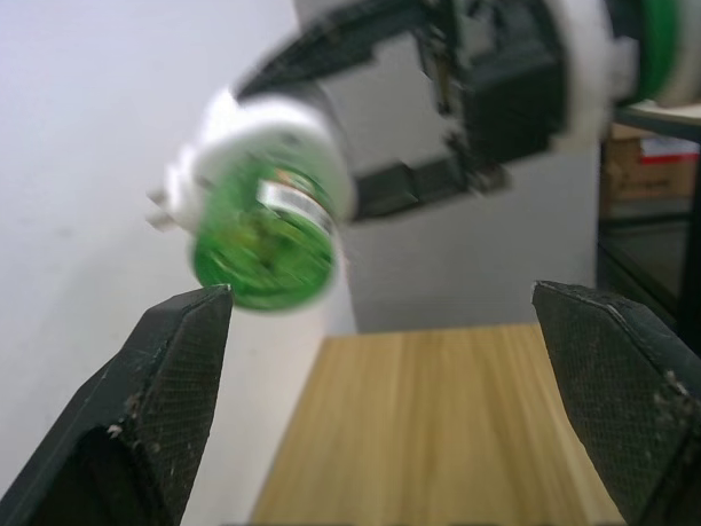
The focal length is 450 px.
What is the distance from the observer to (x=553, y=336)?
0.10 meters

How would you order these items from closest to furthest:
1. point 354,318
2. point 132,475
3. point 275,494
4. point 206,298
point 132,475, point 206,298, point 275,494, point 354,318

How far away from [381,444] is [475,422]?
0.09 meters

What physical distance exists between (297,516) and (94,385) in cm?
33.9

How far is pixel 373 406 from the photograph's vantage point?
0.46m

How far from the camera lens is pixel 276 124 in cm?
13.8

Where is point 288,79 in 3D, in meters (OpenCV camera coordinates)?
(-0.021, -0.062, 0.154)

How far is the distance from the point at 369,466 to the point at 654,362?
1.168 ft

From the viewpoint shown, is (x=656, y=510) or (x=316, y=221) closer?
(x=656, y=510)

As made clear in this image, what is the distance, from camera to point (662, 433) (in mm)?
64

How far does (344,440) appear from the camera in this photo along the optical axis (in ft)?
1.37

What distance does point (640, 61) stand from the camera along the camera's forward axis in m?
0.13

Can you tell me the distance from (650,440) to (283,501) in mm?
358

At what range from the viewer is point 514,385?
0.43 meters

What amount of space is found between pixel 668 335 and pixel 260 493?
38.0 centimetres

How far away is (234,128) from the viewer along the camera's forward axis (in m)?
0.14

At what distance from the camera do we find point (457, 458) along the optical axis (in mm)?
370

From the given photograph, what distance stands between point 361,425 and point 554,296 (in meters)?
0.37

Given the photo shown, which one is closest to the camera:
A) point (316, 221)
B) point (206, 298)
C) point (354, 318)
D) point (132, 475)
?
point (132, 475)

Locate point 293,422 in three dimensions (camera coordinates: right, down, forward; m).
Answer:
(-0.058, 0.160, 0.457)

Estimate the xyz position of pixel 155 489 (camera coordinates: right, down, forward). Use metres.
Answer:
(-0.028, 0.033, 0.065)

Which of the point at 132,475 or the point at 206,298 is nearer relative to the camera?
the point at 132,475

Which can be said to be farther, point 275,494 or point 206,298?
point 275,494
